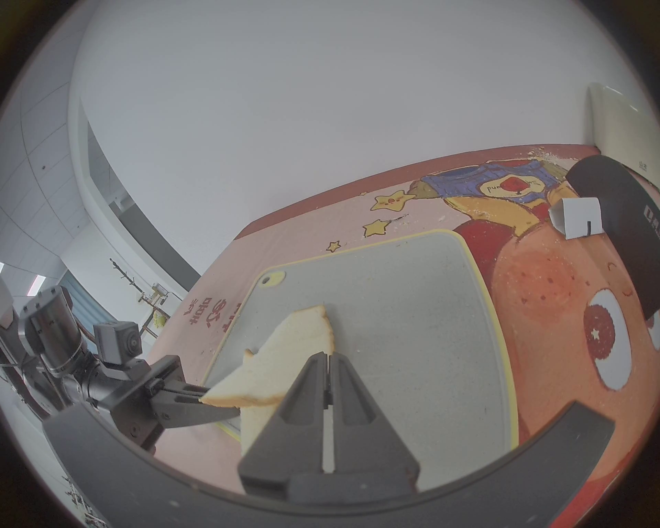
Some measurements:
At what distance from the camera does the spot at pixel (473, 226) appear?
14.5 centimetres.

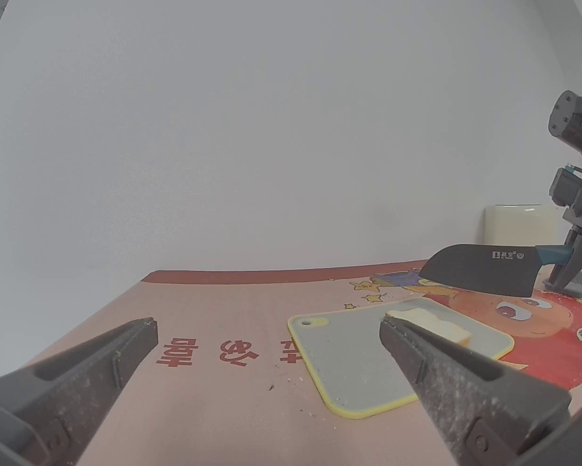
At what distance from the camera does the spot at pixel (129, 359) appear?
7.4 centimetres.

